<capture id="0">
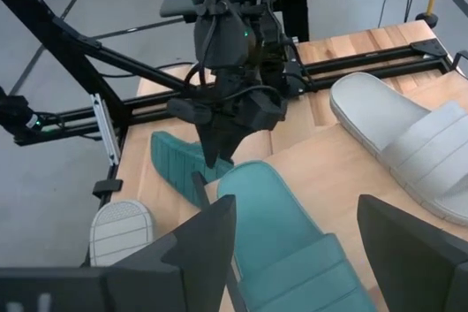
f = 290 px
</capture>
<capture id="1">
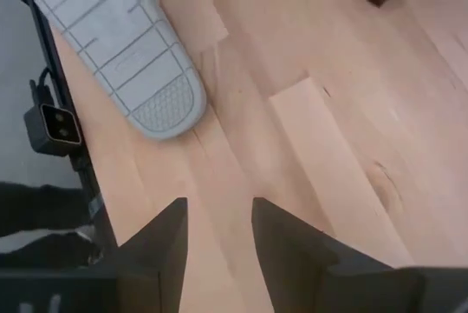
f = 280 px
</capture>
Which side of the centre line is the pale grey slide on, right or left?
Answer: left
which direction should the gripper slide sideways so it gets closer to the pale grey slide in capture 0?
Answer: right
